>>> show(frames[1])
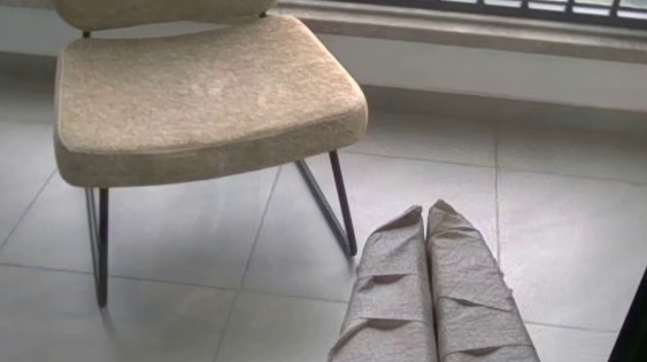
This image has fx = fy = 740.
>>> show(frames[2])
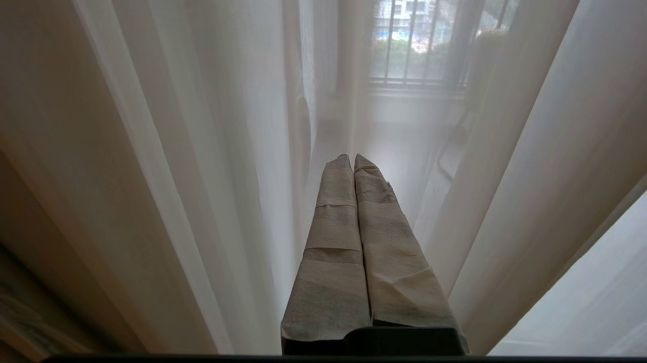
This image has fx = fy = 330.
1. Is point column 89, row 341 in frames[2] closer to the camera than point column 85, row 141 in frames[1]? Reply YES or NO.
YES
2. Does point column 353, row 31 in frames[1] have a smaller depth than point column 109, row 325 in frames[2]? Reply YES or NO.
NO
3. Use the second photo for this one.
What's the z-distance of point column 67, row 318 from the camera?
Roughly 0.65 m
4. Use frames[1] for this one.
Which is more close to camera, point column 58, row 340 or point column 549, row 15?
Point column 58, row 340
